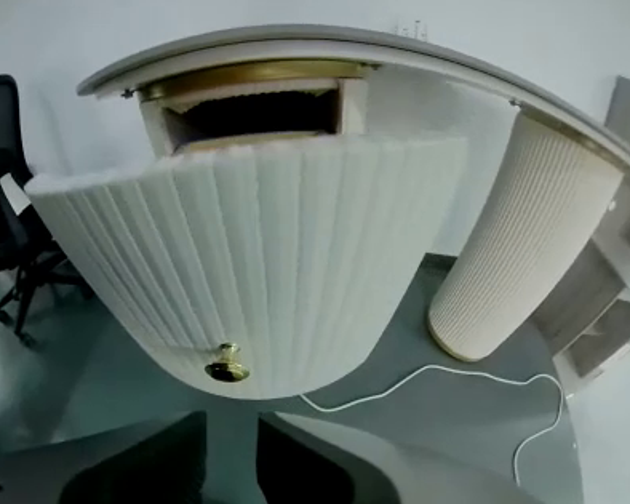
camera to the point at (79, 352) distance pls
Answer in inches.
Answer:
Maybe 23.6 in.
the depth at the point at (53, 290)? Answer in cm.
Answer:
Close to 80.2 cm.
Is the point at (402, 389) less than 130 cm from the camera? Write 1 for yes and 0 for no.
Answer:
1
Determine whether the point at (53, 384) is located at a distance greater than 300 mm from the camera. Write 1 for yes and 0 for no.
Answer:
1
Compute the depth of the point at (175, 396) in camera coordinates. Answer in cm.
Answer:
The point at (175, 396) sits about 57.0 cm away.
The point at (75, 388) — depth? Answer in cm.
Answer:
The camera is 49.9 cm from the point at (75, 388).
